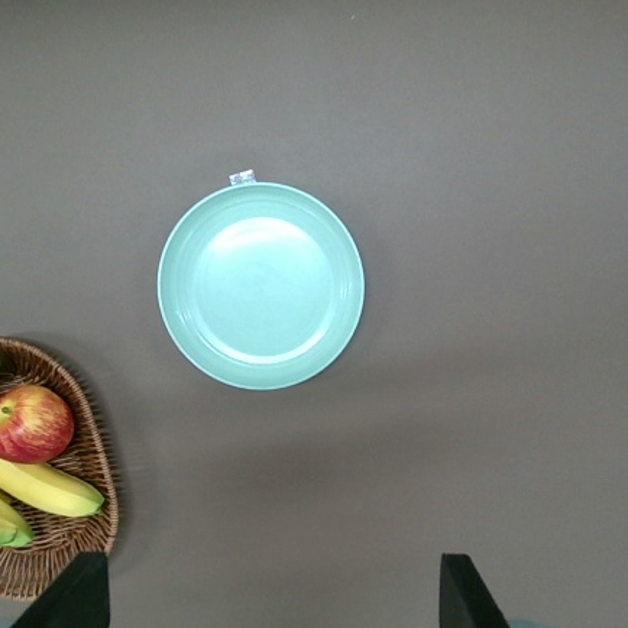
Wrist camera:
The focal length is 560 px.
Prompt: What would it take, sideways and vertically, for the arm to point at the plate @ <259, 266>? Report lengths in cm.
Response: 4.1 to the left; 11.3 up

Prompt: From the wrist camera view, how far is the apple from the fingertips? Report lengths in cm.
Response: 42.5

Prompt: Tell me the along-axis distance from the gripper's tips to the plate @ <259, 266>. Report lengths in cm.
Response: 39.6

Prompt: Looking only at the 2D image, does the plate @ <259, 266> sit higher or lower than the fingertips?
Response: higher

